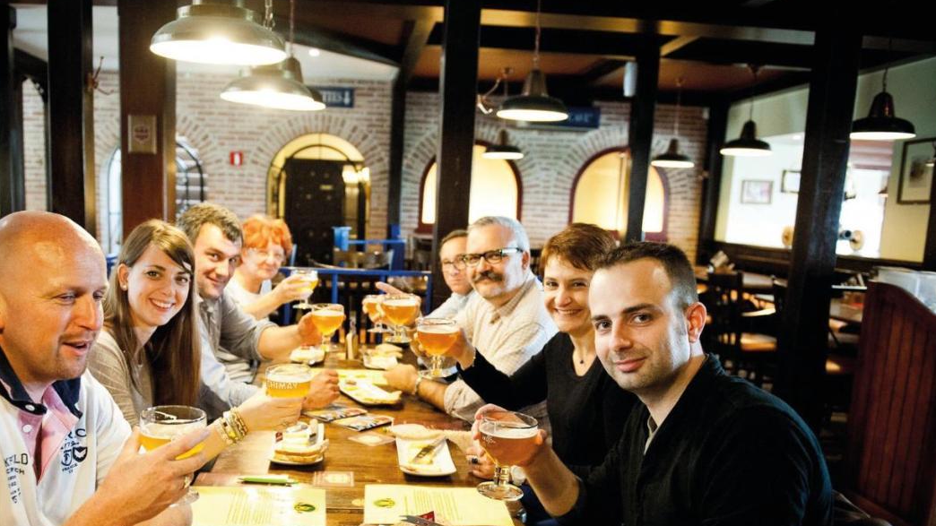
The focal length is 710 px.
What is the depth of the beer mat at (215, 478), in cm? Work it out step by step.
Edge pixels: (195, 478), (240, 478)
Real size across the line of sight ≈ 11.3 cm
Apparent size = 240 - 195 = 45 px
Distance from the camera = focal length × real size / apparent size = 710 × 11.3 / 45 = 178.3 cm
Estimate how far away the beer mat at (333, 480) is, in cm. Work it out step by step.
Edge pixels: (312, 479), (354, 479)
Real size across the line of sight ≈ 11.1 cm
Apparent size = 354 - 312 = 42 px
Distance from the camera = focal length × real size / apparent size = 710 × 11.1 / 42 = 187.6 cm
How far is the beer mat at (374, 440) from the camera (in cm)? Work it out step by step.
Edge pixels: (349, 439), (394, 439)
Real size across the line of sight ≈ 14.2 cm
Apparent size = 394 - 349 = 45 px
Distance from the camera = focal length × real size / apparent size = 710 × 14.2 / 45 = 224.0 cm
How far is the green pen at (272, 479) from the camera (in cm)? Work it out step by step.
Edge pixels: (238, 478), (298, 481)
Real size across the line of sight ≈ 15.3 cm
Apparent size = √((298 - 238)² + (481 - 478)²) = 60 px
Distance from the camera = focal length × real size / apparent size = 710 × 15.3 / 60 = 181.1 cm
